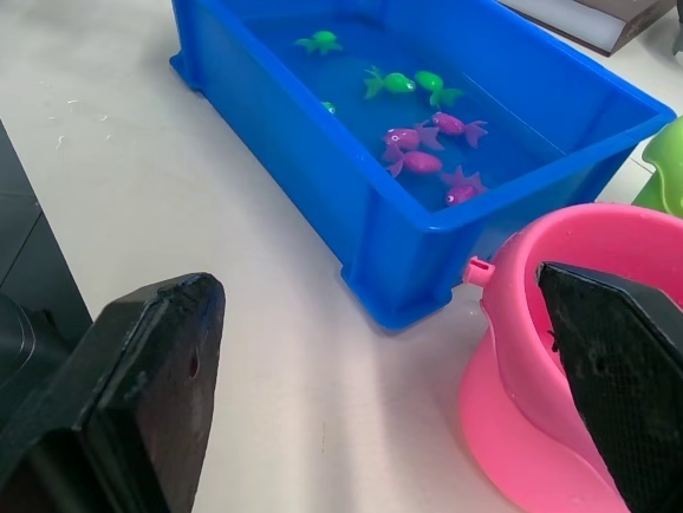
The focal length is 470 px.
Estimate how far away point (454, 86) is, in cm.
36.2
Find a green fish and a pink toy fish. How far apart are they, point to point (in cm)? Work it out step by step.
Green fish: pixel (425, 79), depth ≈ 35.9 cm
Pink toy fish: pixel (453, 127), depth ≈ 32.9 cm
Gap across the image ≈ 4.9 cm
Depth gap = 35.9 − 32.9 = 3.0 cm
Straight-line distance = √(gap across the image² + depth gap²) = √(4.9² + 3.0²) = 5.7 cm
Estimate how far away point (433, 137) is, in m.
0.322
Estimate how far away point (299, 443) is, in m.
0.203
